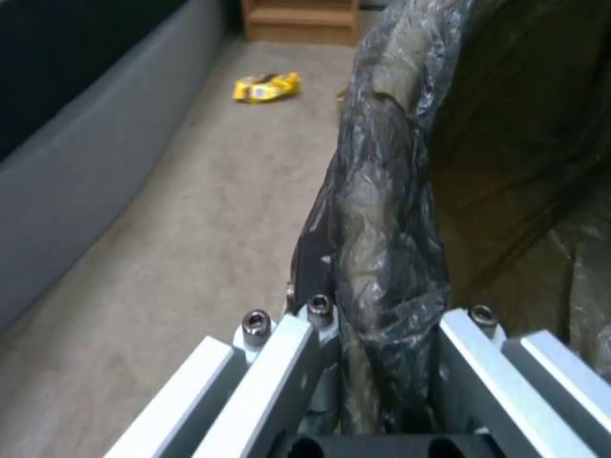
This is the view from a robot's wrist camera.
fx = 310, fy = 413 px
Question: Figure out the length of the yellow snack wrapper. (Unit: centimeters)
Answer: About 19.1 cm.

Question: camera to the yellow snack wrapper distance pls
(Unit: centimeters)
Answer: About 87.0 cm.

